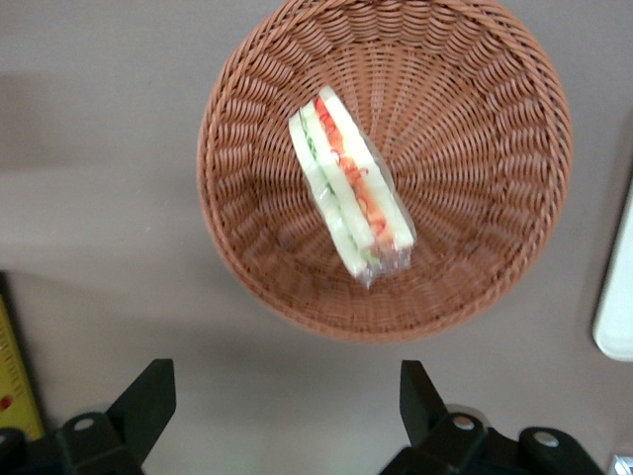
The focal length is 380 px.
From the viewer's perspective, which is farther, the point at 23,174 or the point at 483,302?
the point at 23,174

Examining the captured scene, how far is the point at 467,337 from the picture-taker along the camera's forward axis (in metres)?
0.411

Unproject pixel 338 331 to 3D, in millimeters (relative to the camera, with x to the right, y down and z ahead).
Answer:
(18, 82, 355)

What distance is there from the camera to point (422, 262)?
371mm

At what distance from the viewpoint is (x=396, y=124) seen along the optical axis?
1.081 feet

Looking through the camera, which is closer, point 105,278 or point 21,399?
point 105,278

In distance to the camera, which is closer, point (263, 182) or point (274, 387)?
point (263, 182)

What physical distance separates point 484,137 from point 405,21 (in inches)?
4.54

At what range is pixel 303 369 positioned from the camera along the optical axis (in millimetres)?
438

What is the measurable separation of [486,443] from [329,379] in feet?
1.182

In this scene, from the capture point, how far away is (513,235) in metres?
0.325

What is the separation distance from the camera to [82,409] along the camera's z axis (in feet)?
1.577

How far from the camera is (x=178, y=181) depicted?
14.64 inches

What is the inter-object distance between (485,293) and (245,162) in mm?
240

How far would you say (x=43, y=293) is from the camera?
0.425m

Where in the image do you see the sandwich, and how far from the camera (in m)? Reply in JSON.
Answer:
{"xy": [351, 189], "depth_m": 0.261}

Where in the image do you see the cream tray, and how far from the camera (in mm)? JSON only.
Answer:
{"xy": [615, 317], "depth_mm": 390}

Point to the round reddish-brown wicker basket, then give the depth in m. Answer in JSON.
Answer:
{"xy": [485, 139], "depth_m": 0.326}

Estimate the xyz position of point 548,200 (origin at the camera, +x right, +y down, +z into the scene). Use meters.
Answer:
(0.178, -0.033, 0.297)

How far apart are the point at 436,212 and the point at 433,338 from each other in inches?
5.76
